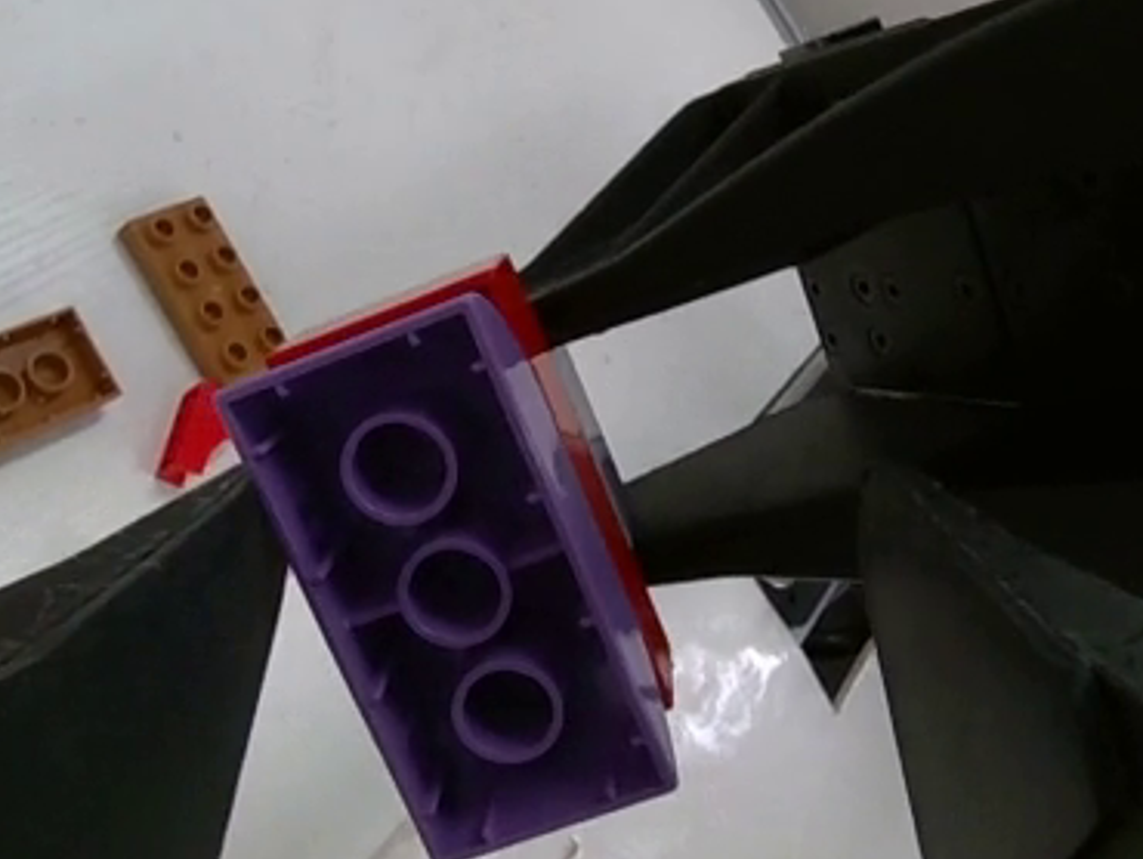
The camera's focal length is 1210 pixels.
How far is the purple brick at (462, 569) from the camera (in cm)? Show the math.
Real size ≈ 6.3 cm
Opposite edges: (370, 331), (561, 826)
Size in pixels = √((561 − 370)² + (826 − 331)²) = 531 px
Distance = focal length × real size / size in pixels = 1210 × 6.3 / 531 = 14.4 cm
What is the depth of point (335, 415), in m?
0.14
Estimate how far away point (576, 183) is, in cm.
58.2
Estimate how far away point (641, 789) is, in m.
0.14
